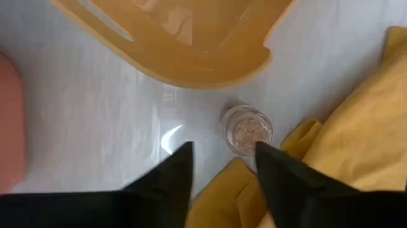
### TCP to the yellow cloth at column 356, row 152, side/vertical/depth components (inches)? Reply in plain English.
The TCP reaches the yellow cloth at column 356, row 152 after a tool-frame translation of 5.2 in to the right, 1.8 in down and 2.9 in forward.

